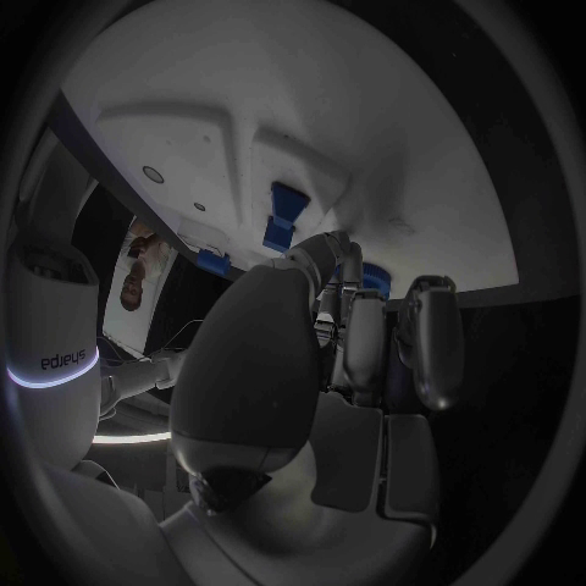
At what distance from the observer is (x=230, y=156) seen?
7.3 cm

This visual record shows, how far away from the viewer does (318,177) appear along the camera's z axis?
0.069 m

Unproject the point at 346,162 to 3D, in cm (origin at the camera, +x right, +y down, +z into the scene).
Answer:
(2.2, -4.5, 6.2)

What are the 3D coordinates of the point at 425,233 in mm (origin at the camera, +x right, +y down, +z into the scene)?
(73, -27, 75)

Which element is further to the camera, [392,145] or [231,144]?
[231,144]

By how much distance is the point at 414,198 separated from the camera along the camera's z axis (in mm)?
60

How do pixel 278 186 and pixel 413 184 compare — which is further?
pixel 278 186

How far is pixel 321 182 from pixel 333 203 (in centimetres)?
1.4

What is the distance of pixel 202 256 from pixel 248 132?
0.254 metres

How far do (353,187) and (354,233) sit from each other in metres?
0.036

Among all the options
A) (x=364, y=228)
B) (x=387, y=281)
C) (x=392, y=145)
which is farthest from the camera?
(x=387, y=281)

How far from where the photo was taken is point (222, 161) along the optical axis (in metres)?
0.073

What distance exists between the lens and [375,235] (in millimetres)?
96

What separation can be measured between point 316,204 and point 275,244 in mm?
41

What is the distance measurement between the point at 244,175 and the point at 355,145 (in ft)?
0.212

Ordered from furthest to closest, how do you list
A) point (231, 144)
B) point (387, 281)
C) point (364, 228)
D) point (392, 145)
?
point (387, 281) → point (364, 228) → point (231, 144) → point (392, 145)

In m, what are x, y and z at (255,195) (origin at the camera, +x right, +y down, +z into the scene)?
(-0.025, -0.049, 0.095)

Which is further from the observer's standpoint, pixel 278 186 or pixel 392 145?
pixel 278 186

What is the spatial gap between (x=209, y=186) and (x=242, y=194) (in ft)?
0.078

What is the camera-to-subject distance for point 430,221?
0.066m

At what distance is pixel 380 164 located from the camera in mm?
55

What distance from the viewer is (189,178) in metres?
0.089

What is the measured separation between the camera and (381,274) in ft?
0.424
